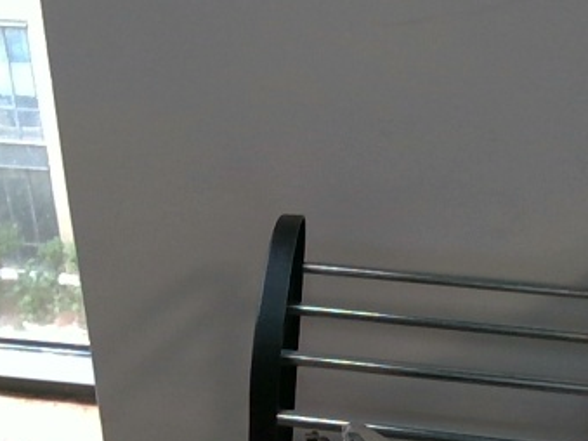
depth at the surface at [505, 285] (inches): 21
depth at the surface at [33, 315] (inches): 43
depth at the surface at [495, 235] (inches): 21
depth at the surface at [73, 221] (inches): 23
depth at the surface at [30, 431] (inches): 40
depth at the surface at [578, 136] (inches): 20
